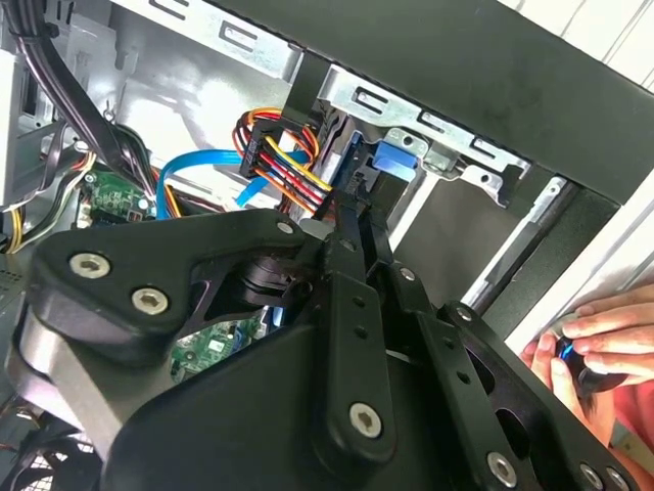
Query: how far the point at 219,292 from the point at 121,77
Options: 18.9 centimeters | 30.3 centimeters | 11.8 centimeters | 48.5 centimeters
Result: 18.9 centimeters
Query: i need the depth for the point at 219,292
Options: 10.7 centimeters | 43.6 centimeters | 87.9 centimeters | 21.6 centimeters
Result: 10.7 centimeters
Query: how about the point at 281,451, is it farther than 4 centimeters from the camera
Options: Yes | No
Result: Yes
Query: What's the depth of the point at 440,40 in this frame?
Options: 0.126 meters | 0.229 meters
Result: 0.126 meters
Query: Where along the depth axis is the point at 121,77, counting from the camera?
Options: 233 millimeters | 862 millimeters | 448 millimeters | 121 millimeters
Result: 233 millimeters
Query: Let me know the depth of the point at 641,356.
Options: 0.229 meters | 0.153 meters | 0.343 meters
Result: 0.343 meters
